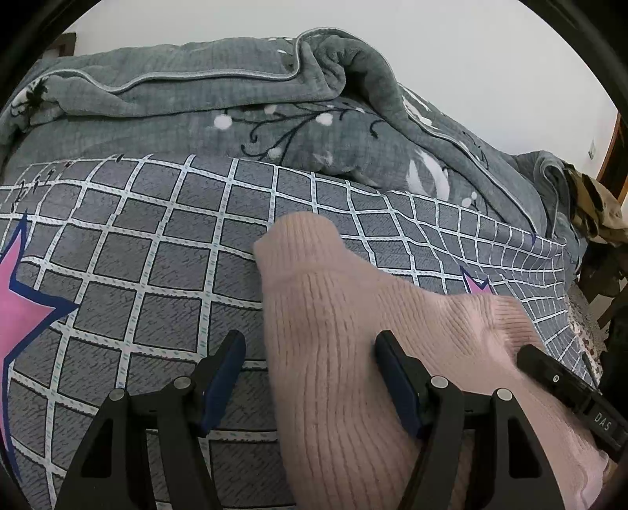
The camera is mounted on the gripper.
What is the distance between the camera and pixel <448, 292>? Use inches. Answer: About 9 inches
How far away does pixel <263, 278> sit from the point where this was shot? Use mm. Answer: About 136 millimetres
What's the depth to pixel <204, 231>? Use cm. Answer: About 16 centimetres
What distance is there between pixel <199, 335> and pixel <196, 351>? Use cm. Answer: About 1 centimetre
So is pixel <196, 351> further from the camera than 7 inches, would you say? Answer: No
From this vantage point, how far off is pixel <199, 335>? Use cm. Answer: About 12 centimetres
